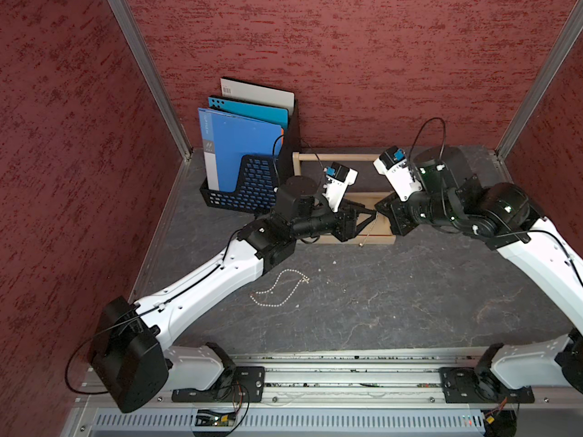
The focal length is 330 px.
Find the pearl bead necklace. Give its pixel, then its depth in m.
(304, 279), 0.915 m
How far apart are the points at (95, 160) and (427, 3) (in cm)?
91.1
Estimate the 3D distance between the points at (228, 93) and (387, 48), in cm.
49.5
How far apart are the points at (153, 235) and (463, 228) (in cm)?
96.1
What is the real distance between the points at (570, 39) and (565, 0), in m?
0.109
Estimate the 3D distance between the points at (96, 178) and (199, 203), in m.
0.325
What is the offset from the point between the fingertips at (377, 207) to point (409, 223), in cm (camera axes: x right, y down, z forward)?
4.2, 2.1, -9.1
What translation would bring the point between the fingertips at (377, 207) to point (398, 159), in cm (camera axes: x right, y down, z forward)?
2.0, -8.9, -10.7
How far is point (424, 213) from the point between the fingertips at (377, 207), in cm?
14.7
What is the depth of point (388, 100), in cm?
109.1
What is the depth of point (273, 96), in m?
0.986
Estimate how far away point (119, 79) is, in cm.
88.7
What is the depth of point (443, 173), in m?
0.468
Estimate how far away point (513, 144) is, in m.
1.210
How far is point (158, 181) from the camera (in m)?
1.083
